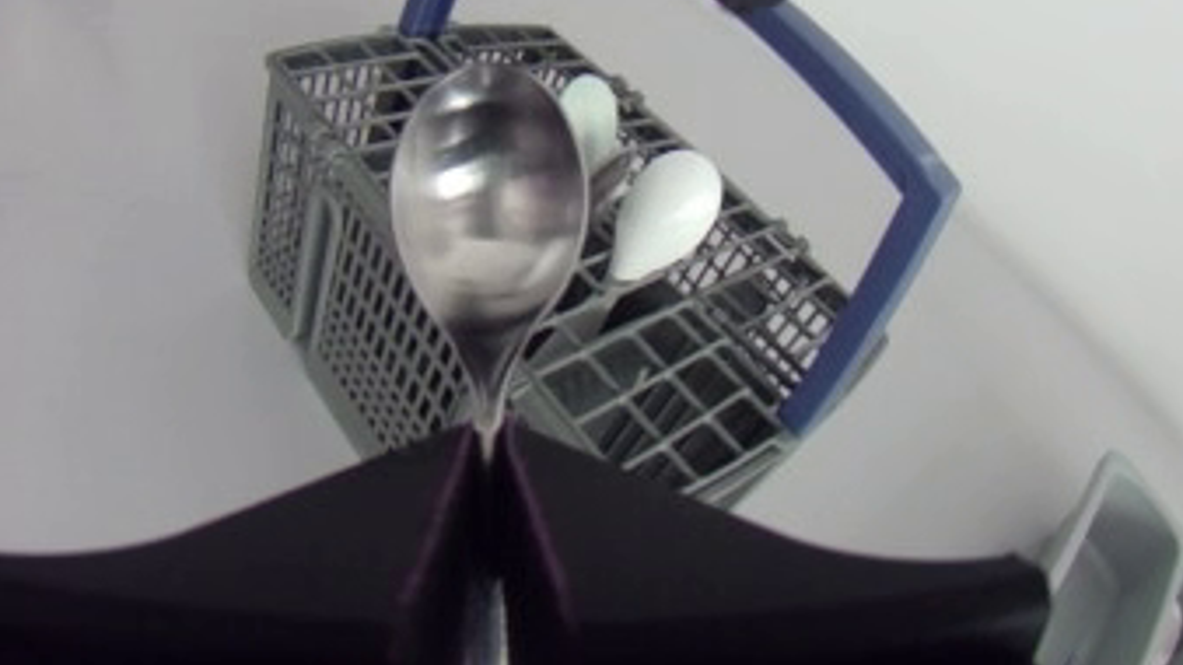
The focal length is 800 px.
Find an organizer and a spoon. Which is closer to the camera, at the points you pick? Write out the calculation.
Organizer: at (687, 393), depth ≈ 22.1 cm
Spoon: at (484, 183), depth ≈ 10.6 cm
Comparison: 10.6 < 22.1
Closer to the camera: spoon
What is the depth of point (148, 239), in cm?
36.1
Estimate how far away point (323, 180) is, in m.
0.280
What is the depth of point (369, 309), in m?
0.275
